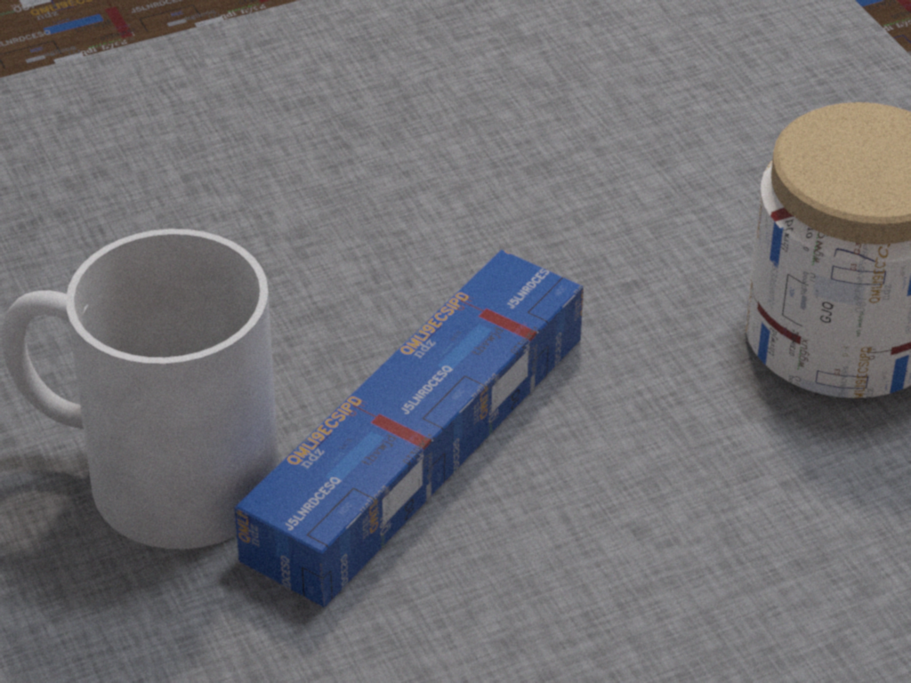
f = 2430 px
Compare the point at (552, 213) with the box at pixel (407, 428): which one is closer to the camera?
The box at pixel (407, 428)
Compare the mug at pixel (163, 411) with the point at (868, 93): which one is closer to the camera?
The mug at pixel (163, 411)
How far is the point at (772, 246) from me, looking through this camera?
103.1 cm
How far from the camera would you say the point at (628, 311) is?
110.6 cm
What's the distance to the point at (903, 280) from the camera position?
101.3 cm
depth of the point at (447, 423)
100.5 cm
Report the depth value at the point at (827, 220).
100.1 cm
